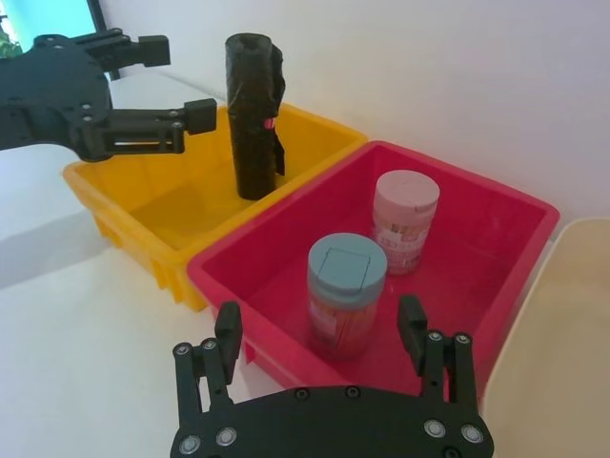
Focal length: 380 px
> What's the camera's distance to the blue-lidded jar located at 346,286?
21.6 cm
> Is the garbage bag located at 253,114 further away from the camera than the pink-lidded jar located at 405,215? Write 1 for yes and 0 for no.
1
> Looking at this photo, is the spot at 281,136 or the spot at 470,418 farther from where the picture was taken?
The spot at 281,136
